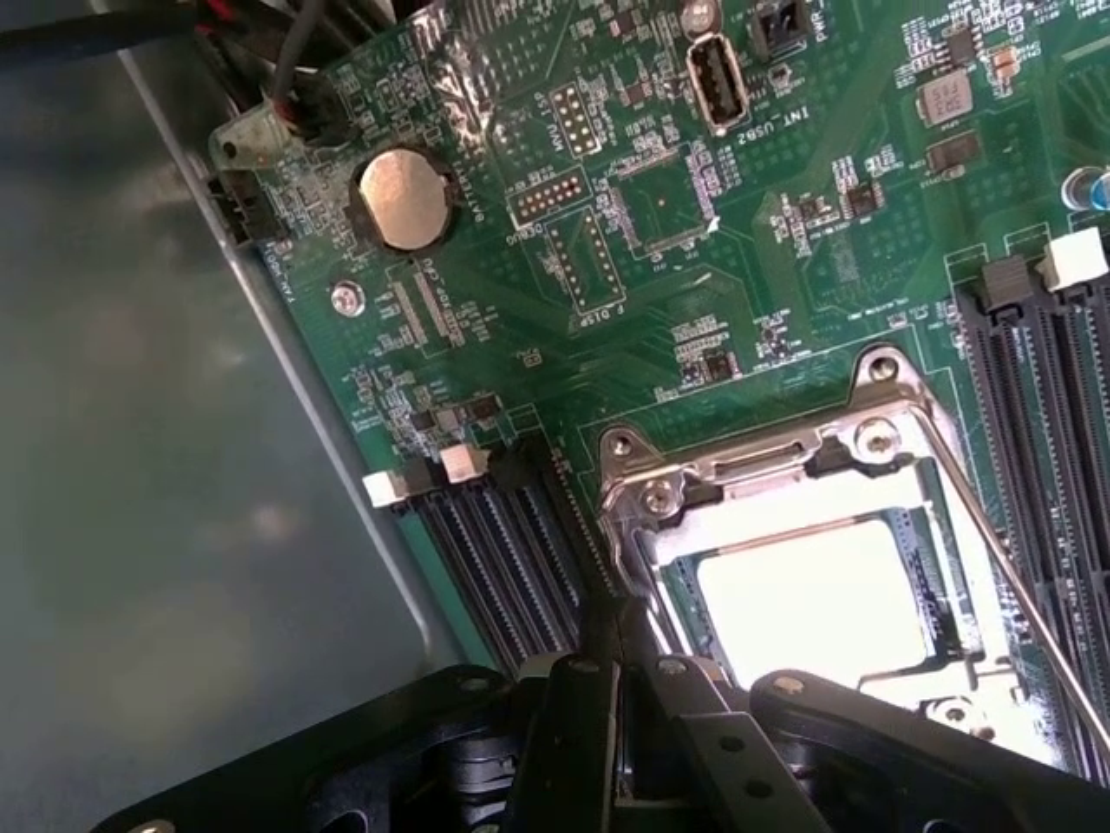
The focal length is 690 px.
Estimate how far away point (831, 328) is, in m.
0.134
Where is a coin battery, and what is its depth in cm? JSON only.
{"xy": [403, 196], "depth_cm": 13.9}
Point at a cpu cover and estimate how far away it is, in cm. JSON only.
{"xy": [763, 467], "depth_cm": 14.0}
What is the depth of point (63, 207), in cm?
11.7
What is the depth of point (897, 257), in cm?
12.7
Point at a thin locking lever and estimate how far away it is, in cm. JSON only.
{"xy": [1015, 589], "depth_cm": 13.9}
